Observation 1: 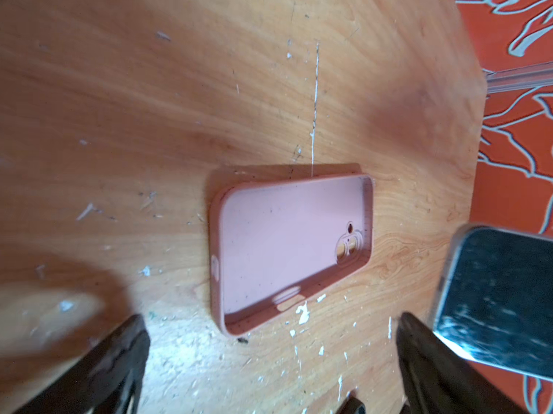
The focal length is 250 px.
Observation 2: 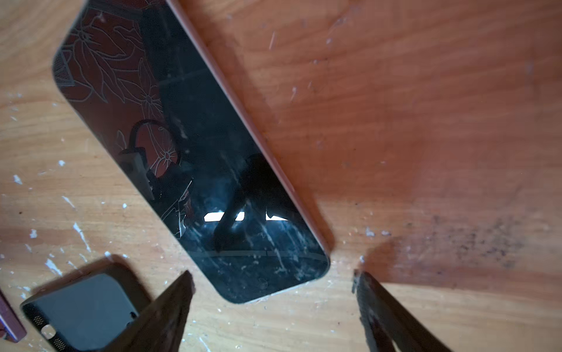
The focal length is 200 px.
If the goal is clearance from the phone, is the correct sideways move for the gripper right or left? right
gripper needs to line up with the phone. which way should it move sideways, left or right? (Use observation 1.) right
